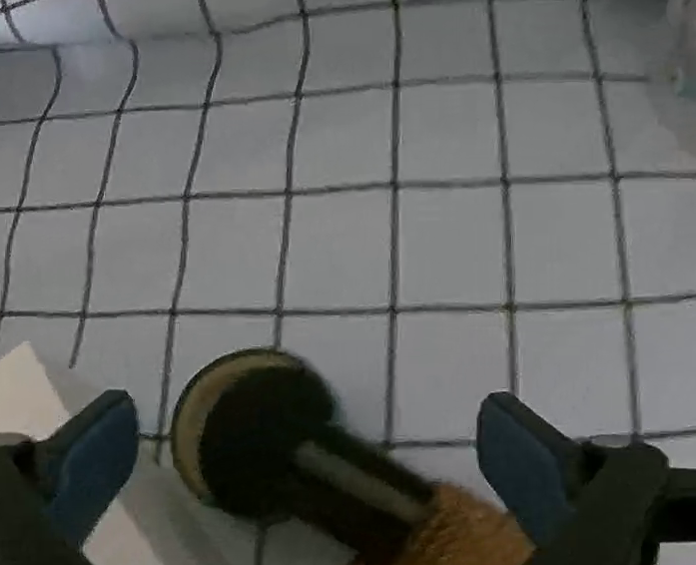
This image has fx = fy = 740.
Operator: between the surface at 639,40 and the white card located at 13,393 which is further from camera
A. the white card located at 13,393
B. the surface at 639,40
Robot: B
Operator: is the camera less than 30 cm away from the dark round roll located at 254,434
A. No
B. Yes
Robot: B
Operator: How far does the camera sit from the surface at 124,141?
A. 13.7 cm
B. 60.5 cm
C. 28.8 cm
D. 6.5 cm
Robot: C
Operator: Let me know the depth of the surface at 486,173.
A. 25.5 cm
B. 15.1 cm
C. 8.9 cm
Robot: A
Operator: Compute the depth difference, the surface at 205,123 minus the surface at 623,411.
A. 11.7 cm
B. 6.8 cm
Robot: B
